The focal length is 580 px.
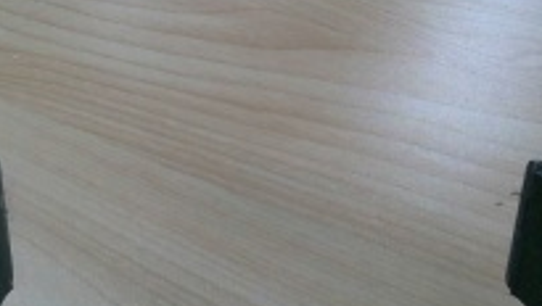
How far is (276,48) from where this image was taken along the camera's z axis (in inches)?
7.77

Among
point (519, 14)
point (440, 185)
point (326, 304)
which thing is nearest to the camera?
point (326, 304)

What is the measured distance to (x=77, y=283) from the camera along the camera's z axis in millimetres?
128

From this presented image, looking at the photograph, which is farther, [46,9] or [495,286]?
[46,9]

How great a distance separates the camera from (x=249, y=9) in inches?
8.37

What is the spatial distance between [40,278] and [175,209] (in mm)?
37

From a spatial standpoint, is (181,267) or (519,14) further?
(519,14)

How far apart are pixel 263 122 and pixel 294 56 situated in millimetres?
35

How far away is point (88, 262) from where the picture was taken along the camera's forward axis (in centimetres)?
13.2

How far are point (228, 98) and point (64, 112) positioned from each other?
49 millimetres

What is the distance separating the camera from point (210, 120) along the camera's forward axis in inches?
6.69

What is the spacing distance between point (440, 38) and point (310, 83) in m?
0.058

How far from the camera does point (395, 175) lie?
0.537ft

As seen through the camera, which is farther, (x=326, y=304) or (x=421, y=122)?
(x=421, y=122)

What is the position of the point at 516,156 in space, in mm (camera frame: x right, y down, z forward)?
(71, 1, 175)

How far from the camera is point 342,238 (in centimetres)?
14.7

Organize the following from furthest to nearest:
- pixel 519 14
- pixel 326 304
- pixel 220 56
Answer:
pixel 519 14 > pixel 220 56 > pixel 326 304

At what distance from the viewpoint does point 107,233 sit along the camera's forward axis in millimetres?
138

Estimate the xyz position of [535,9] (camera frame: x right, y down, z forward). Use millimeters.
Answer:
(102, -56, 234)

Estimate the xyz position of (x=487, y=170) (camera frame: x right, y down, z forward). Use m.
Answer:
(0.061, 0.005, 0.170)

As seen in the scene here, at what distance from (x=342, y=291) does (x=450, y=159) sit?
5.8 centimetres

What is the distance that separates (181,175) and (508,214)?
8.8 centimetres

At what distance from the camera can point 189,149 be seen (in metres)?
0.161
